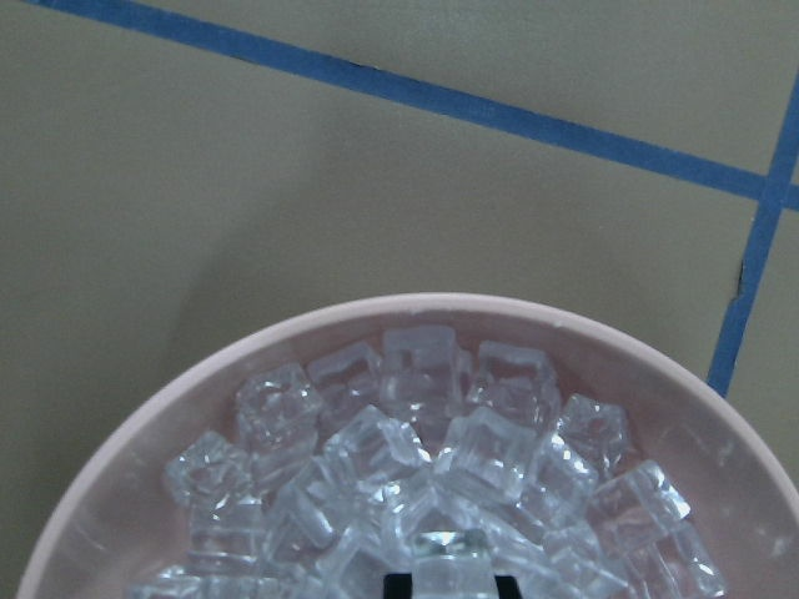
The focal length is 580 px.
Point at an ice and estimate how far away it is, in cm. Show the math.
Position in the image: (514, 383)
Endpoints: (476, 374), (559, 395)
Apparent span = √((559 - 476)² + (395 - 374)²) = 86 px
Actual span ≈ 2.8 cm
Distance = focal length · actual span / apparent span = 580 · 2.8 / 86 = 18.9 cm
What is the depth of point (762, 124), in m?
0.23
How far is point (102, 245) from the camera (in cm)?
21.8
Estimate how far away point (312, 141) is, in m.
0.22
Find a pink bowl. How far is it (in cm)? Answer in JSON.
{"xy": [115, 529], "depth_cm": 15.4}
